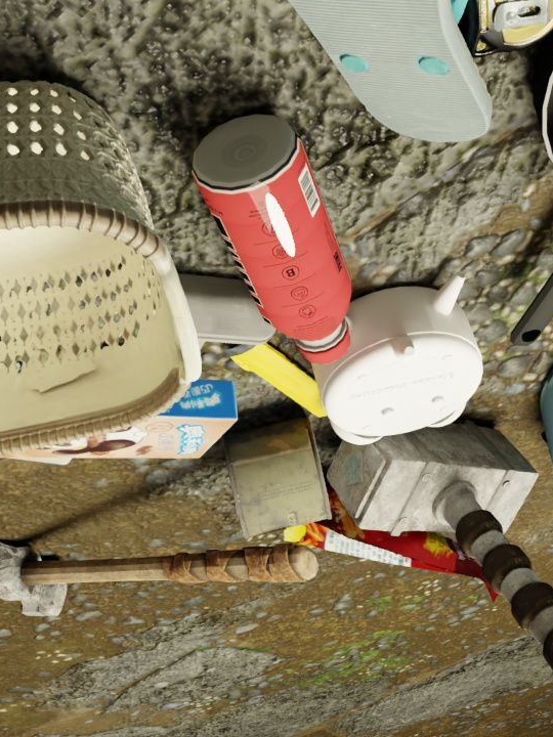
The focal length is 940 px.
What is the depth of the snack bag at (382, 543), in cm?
87.5
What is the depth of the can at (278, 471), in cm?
78.4
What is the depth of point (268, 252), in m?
0.540
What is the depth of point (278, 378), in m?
0.730
